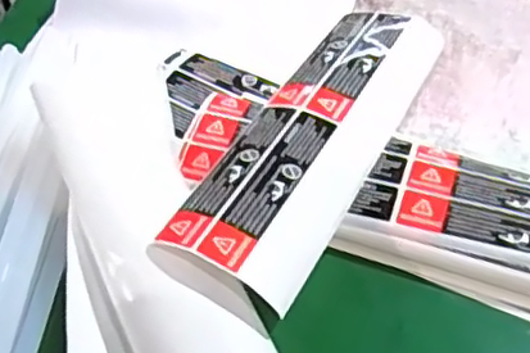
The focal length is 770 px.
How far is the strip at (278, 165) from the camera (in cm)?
42.8
